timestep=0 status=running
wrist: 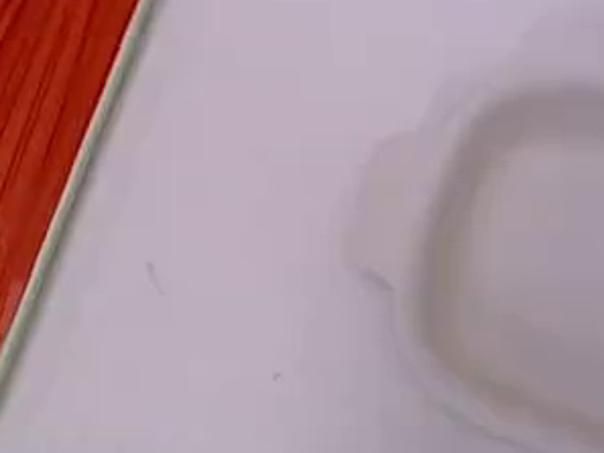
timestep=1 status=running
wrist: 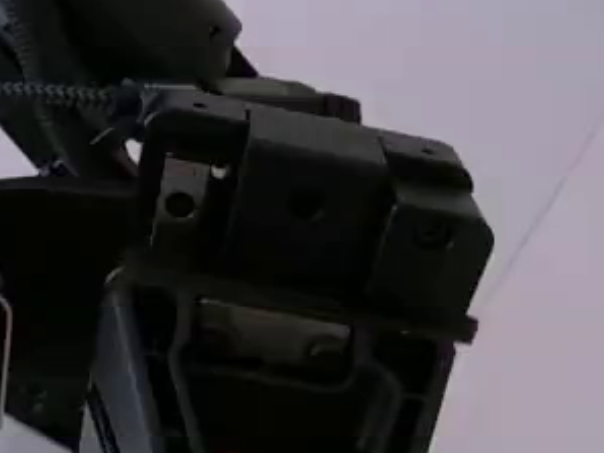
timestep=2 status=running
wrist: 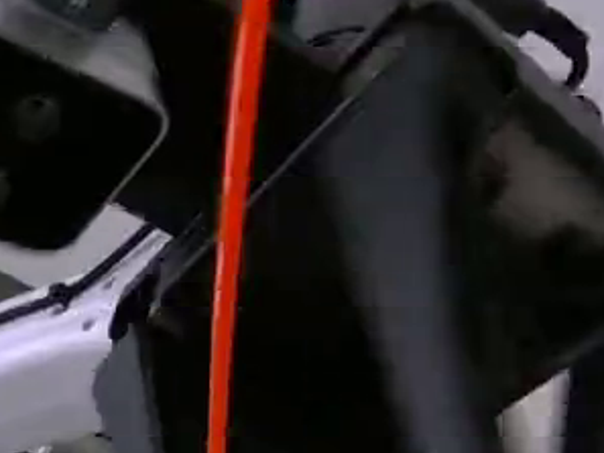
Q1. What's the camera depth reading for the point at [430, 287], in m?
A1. 0.107

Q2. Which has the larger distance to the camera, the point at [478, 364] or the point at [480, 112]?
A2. point at [480, 112]

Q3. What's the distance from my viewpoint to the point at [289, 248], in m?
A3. 0.147

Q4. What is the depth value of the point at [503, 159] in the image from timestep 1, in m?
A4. 0.888

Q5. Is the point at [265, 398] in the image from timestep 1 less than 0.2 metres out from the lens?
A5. yes

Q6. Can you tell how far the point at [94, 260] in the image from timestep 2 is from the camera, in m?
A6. 0.887

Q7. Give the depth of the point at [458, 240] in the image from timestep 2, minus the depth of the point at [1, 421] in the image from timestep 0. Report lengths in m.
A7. -0.257

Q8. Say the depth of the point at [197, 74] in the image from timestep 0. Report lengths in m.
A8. 0.388

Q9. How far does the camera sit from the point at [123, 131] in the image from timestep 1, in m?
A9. 0.213

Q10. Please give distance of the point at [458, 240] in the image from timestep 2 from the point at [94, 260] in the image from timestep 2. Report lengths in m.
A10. 0.821

